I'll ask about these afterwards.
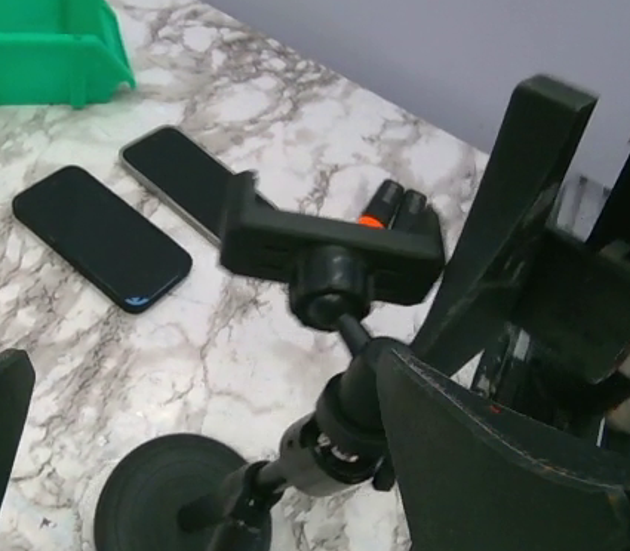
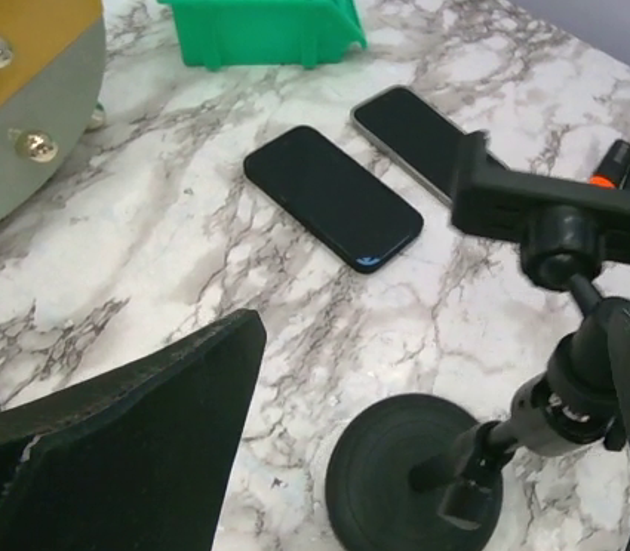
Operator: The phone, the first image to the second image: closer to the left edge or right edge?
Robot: right edge
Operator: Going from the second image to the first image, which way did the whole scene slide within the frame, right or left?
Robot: left
